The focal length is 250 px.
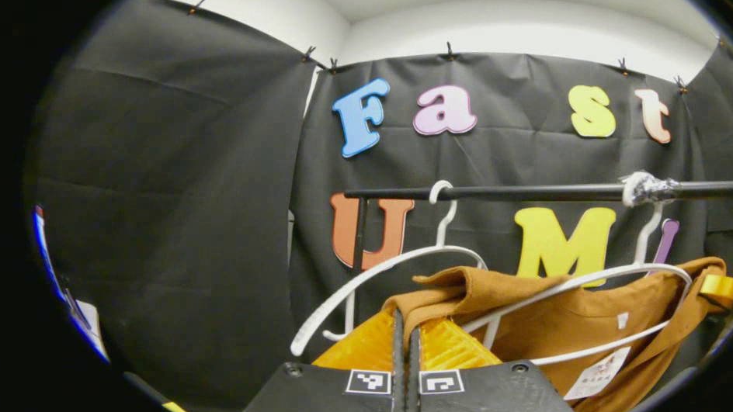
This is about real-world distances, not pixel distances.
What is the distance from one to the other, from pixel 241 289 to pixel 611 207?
3.887ft

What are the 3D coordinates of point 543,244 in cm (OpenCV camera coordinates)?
(48.9, 12.9, 56.1)

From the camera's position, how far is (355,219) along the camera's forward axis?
827 millimetres

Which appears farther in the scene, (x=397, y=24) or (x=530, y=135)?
(x=397, y=24)

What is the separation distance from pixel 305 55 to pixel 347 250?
0.904m

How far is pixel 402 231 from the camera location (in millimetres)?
754

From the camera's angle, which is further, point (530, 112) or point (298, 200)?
point (298, 200)

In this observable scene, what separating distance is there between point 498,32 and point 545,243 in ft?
4.598

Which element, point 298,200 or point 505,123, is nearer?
point 505,123

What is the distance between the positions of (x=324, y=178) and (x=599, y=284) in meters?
1.009

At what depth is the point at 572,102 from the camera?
1.765 feet

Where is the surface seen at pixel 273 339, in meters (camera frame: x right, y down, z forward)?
(-0.361, 0.545, 0.739)

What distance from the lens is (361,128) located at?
0.864m

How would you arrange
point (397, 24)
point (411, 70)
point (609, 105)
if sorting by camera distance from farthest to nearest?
1. point (397, 24)
2. point (411, 70)
3. point (609, 105)

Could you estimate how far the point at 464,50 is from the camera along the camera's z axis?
0.757 m

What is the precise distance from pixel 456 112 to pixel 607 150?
54.0 cm

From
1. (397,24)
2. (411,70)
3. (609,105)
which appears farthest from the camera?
(397,24)

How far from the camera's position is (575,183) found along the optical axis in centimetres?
53.5

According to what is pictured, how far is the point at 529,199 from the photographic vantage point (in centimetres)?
19.6

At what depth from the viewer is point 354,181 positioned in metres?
0.869

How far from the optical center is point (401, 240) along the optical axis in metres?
0.750

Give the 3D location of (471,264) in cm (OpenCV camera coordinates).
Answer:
(29.8, 19.8, 65.2)

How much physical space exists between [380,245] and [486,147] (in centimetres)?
49.0
